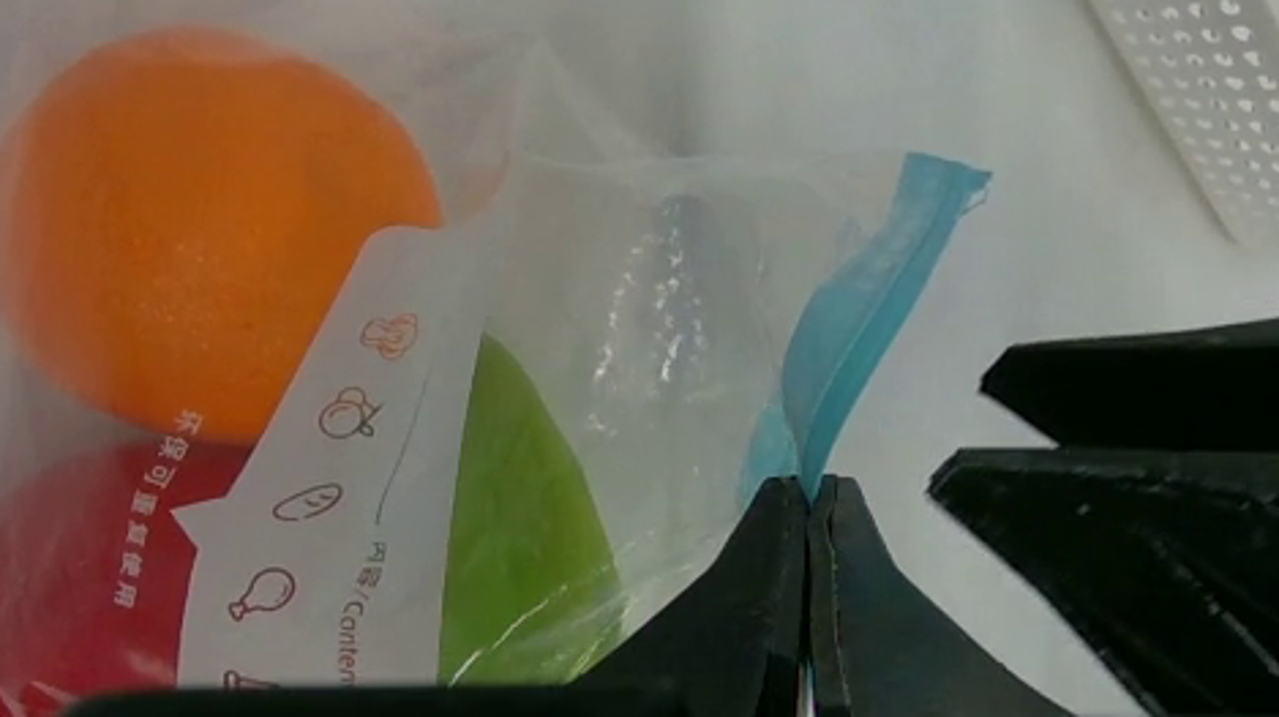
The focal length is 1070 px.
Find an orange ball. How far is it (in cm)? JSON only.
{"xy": [184, 197], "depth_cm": 18.9}
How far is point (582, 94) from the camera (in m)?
0.281
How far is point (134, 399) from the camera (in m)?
0.195
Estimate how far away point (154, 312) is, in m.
0.189
